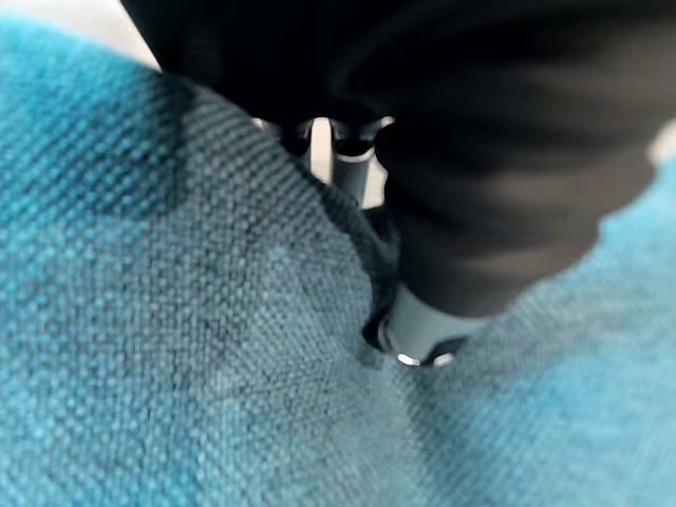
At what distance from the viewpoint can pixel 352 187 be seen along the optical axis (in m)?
0.150

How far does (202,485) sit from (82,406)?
3.0 cm

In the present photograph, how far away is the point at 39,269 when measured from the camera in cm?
6.7

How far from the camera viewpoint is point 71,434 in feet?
0.215

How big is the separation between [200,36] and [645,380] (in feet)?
0.607

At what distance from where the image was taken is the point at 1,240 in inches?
2.54

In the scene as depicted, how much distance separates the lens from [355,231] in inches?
4.28

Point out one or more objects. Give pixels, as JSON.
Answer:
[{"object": "blue cloth", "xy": [190, 349]}]

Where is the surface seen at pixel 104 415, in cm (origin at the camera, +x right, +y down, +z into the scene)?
(-5.0, 3.0, 6.9)

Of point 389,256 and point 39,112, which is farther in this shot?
point 389,256

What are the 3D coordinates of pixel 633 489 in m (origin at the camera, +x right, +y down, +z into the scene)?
(0.101, 0.076, 0.115)

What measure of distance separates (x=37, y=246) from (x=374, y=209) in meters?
0.100

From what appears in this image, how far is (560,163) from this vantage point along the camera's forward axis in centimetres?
4.7

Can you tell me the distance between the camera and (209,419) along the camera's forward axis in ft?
0.259

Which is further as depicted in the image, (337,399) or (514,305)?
(514,305)

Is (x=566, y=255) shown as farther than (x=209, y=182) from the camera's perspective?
No

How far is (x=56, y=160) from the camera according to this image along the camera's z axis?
0.230ft

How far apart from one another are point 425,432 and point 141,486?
8.7 cm
